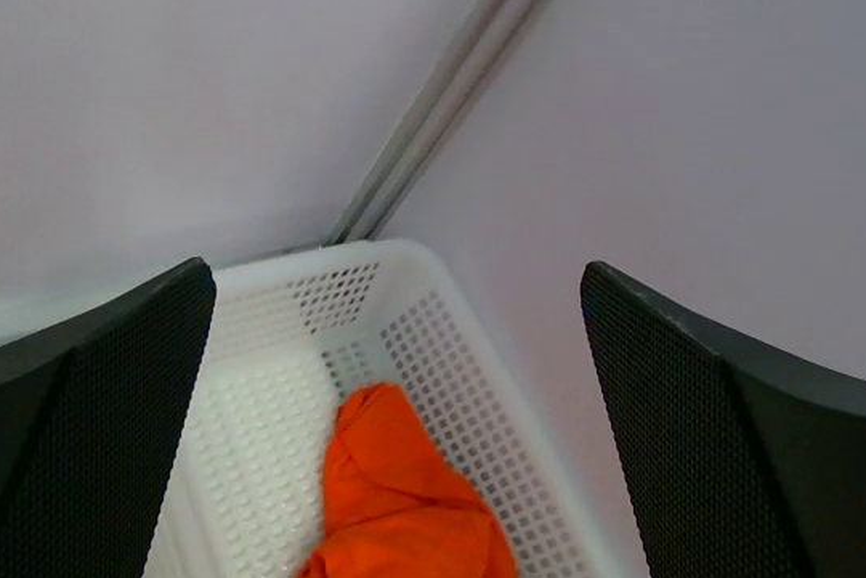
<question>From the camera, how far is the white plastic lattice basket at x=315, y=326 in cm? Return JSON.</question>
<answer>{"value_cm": 54.3}</answer>
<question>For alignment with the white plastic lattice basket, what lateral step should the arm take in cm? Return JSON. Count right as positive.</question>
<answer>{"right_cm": -7.6}</answer>
